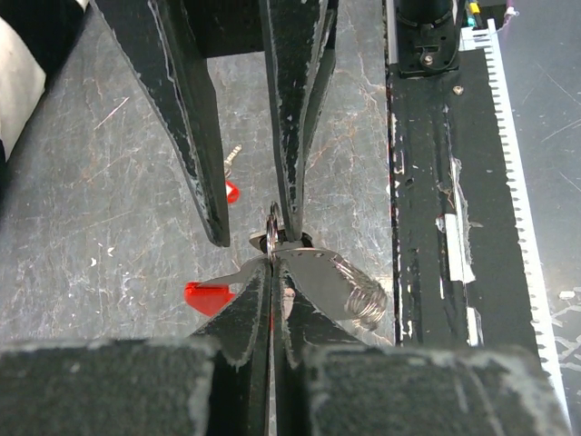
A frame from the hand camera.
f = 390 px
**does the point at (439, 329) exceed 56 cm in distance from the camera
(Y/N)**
N

